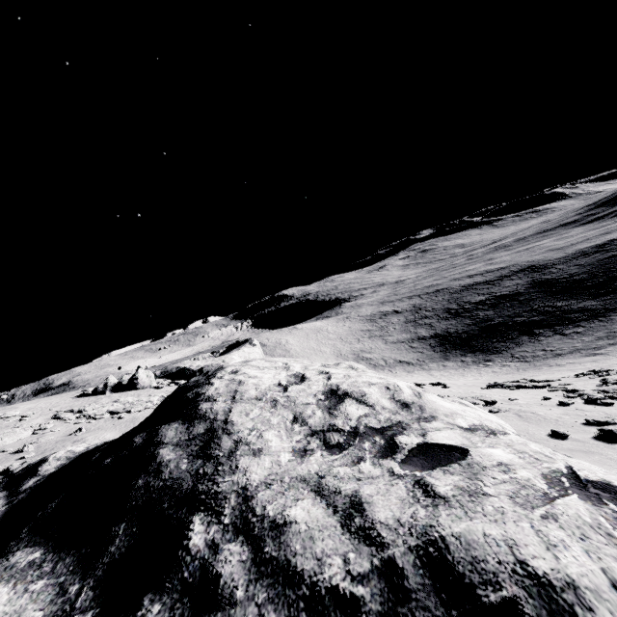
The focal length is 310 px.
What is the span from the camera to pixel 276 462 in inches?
194

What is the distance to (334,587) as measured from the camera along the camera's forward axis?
3037mm

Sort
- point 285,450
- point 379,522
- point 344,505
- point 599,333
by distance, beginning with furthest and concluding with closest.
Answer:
point 599,333
point 285,450
point 344,505
point 379,522

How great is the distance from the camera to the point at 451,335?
246 ft

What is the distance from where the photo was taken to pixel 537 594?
2.56 m

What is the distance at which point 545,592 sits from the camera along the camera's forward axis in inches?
101

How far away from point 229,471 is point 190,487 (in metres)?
0.61

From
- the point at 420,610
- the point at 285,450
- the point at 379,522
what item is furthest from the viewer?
the point at 285,450

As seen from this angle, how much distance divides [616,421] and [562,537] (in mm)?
12597

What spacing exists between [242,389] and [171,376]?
43.1 meters

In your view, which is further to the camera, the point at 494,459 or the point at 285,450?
the point at 285,450

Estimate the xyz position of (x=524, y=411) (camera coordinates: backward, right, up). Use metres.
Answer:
(-14.68, 10.30, -4.89)

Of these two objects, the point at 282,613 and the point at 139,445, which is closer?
the point at 282,613

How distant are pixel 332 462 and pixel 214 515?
73.0 inches

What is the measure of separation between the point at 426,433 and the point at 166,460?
456 cm

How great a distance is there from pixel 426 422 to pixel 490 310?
277 feet

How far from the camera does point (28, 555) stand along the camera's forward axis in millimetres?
4395

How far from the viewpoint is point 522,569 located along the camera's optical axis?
8.97 ft

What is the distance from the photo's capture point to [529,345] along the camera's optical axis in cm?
5512

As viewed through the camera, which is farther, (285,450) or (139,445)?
(139,445)

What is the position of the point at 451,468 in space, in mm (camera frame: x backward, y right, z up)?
(-4344, 2016, -2247)

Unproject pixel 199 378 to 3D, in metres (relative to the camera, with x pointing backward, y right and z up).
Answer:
(-8.55, -3.03, -1.94)

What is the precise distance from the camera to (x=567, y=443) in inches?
396
